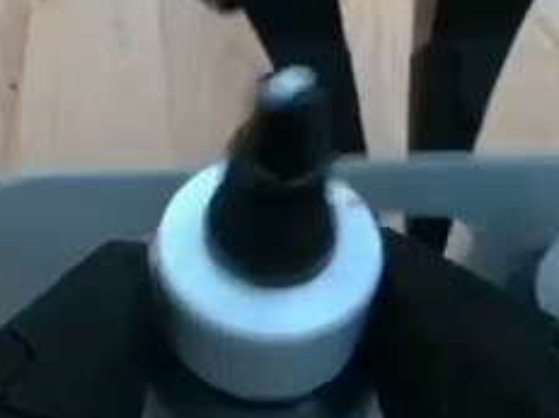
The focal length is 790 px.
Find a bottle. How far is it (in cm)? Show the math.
Position in the image: (264, 250)
Endpoints: (158, 307), (366, 316)
Span in pixels = sqrt((366 - 158)**2 + (316 - 307)**2) = 208 px
Real span ~ 2.4 cm
Depth = focal length * real span / span in pixels = 790 * 2.4 / 208 = 9.1 cm
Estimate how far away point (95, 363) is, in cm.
7.0
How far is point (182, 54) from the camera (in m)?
0.250
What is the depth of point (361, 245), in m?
0.093
